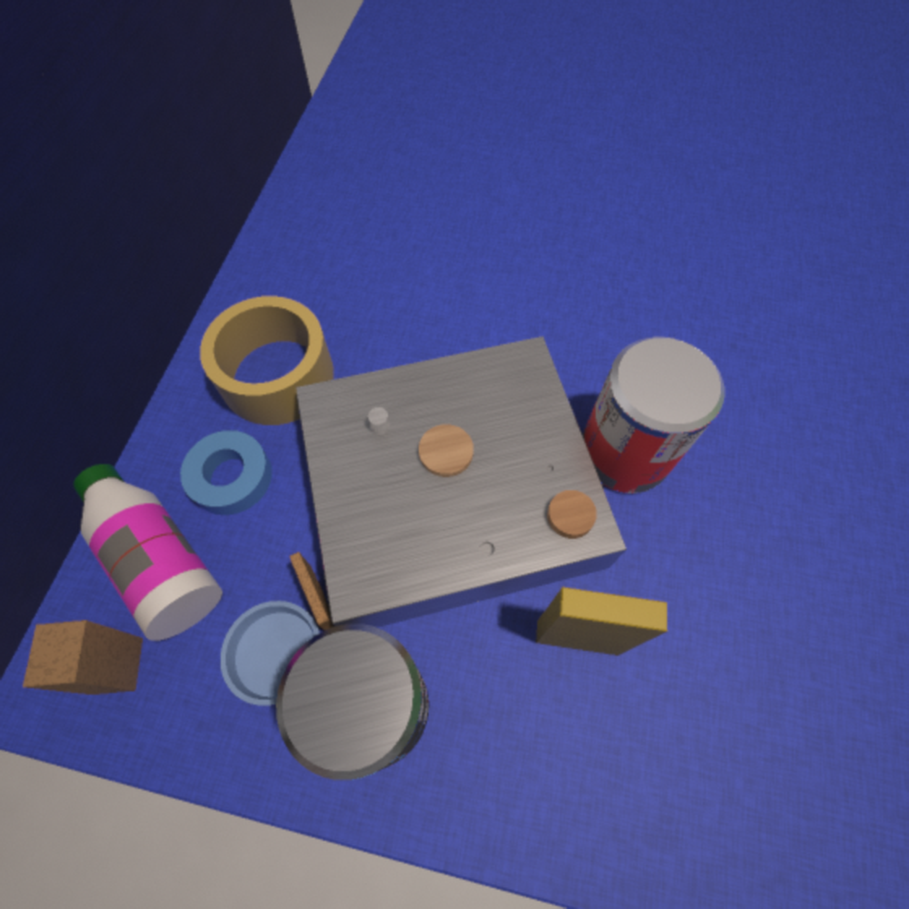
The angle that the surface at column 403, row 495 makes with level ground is 0°.
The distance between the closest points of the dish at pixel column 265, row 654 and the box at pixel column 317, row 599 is 0.4 centimetres.
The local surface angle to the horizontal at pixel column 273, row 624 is 1°.
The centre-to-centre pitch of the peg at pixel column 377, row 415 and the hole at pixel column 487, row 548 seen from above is 12.1 centimetres.
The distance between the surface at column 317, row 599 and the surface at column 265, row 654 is 6.4 centimetres.
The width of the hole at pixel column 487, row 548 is 1.0 centimetres.
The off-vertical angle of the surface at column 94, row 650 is 0°.
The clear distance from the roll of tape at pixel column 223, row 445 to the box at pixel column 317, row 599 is 6.9 centimetres.
